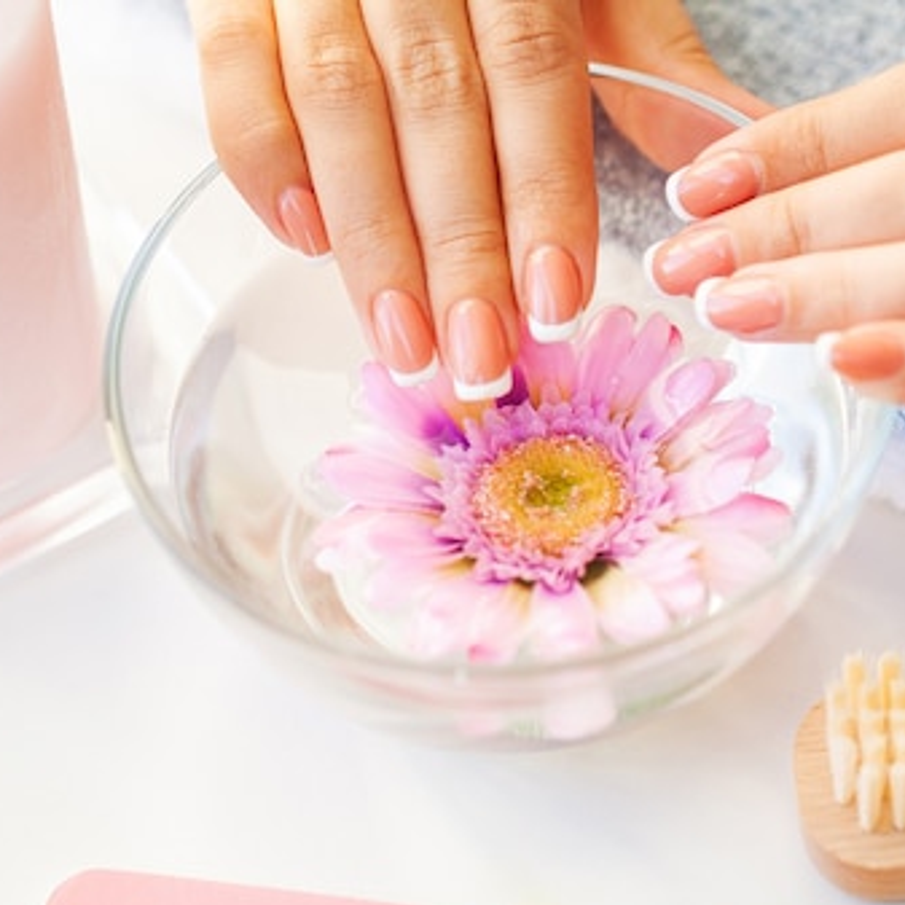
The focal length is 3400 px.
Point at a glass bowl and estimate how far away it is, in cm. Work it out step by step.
Pixel: (288, 396)
Endpoints: (106, 390), (831, 551)
Size in pixels = sqrt((831 - 106)**2 + (551 - 390)**2) = 743 px
Real size ~ 12.8 cm
Distance from the camera = focal length * real size / size in pixels = 3400 * 12.8 / 743 = 58.6 cm
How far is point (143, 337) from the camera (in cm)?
59.0
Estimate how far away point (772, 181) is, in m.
0.581
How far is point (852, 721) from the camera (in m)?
0.561
